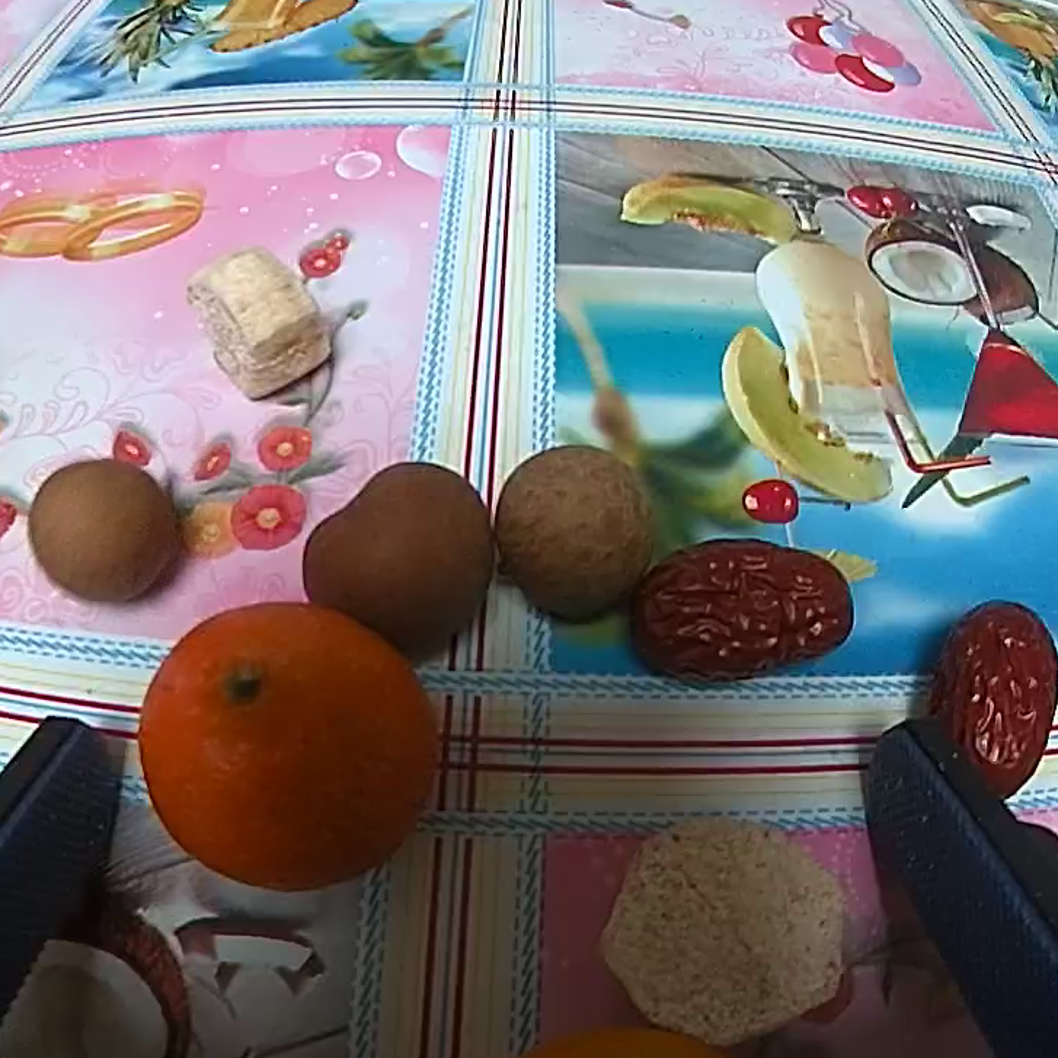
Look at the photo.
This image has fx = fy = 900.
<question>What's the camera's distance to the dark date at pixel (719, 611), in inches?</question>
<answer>In camera coordinates, the dark date at pixel (719, 611) has a depth of 4.4 in.</answer>
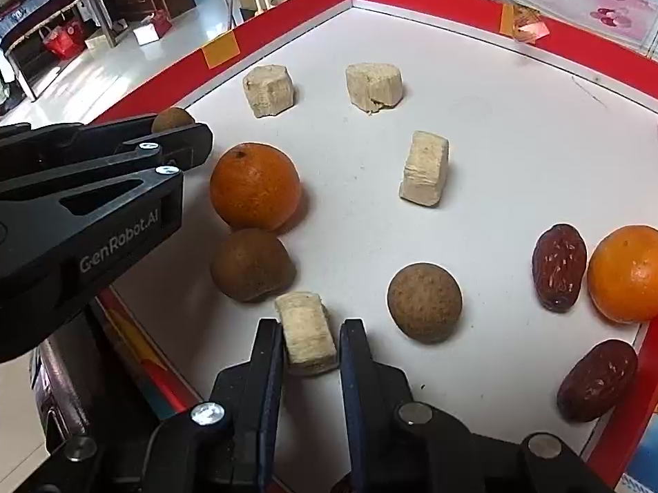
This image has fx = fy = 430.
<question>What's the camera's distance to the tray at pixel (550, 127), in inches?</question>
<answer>In camera coordinates, the tray at pixel (550, 127) has a depth of 7.1 in.</answer>
